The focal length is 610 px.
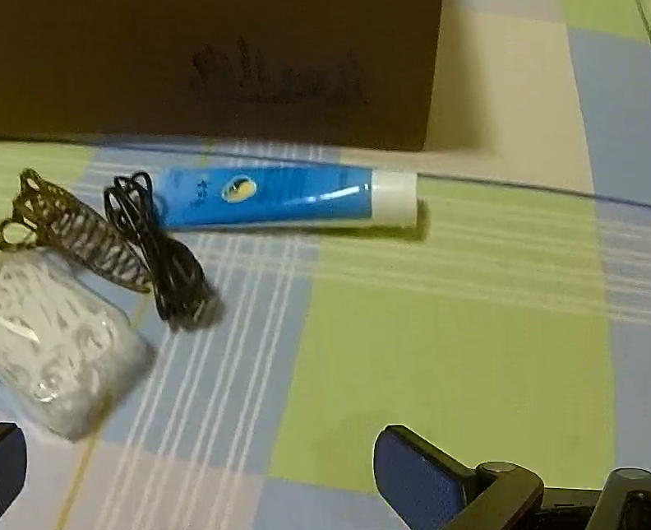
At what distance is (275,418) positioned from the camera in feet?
0.820

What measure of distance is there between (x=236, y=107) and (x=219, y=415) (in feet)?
0.541

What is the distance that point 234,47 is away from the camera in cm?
28.8

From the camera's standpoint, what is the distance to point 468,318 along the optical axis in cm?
27.9

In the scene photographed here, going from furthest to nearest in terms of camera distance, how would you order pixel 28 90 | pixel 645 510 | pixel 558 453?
pixel 28 90, pixel 558 453, pixel 645 510

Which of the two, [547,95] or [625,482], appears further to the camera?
[547,95]

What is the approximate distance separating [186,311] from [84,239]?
0.241ft

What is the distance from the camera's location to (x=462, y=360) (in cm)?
26.7

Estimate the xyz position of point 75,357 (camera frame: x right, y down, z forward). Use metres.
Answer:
(-0.103, 0.039, 0.240)

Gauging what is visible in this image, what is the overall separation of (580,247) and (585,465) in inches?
4.54

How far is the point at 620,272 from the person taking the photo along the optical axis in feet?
0.967

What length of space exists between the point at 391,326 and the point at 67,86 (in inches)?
8.61

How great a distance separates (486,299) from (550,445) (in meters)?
0.075

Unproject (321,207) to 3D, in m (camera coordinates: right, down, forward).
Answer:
(-0.001, -0.027, 0.296)

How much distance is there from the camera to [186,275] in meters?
0.273

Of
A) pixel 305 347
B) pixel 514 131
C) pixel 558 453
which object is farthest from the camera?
pixel 514 131

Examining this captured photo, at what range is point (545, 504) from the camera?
0.297ft

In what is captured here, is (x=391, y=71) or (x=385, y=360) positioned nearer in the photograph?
(x=385, y=360)

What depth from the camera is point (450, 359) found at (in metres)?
0.268

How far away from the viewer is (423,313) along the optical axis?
11.08 inches

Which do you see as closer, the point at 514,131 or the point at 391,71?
the point at 391,71

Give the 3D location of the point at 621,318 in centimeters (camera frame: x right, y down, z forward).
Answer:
(14.8, 2.5, 27.9)

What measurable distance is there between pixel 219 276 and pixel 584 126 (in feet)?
0.795
